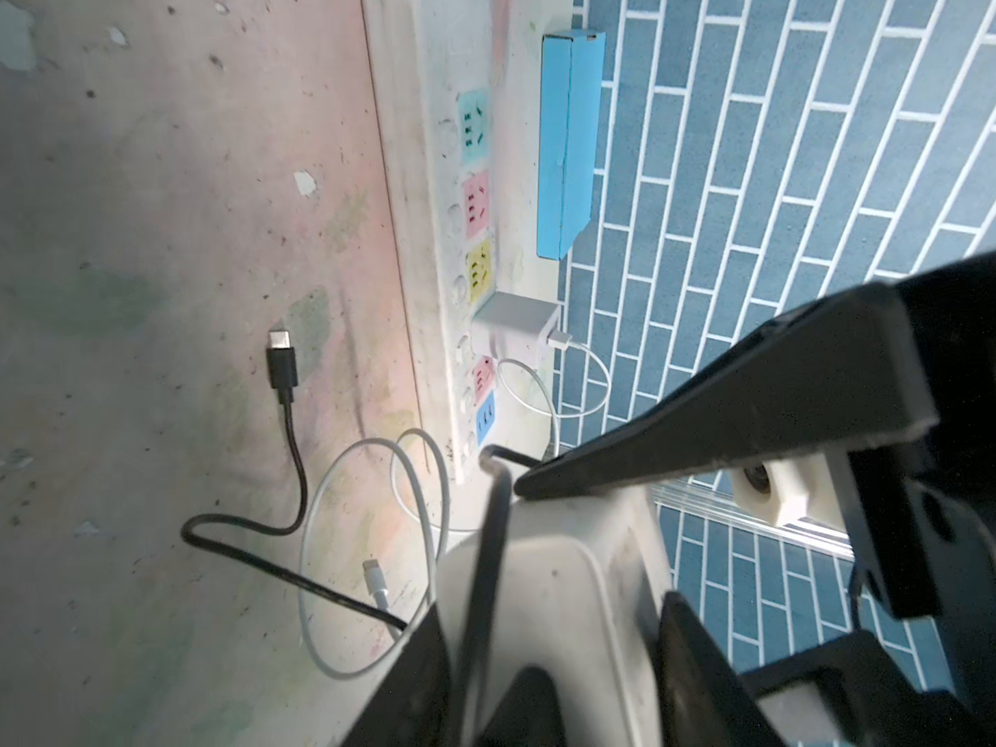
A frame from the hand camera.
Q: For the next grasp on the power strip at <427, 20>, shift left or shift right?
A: Left
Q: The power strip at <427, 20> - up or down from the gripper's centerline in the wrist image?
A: Up
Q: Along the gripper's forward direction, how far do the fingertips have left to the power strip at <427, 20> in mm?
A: 185 mm
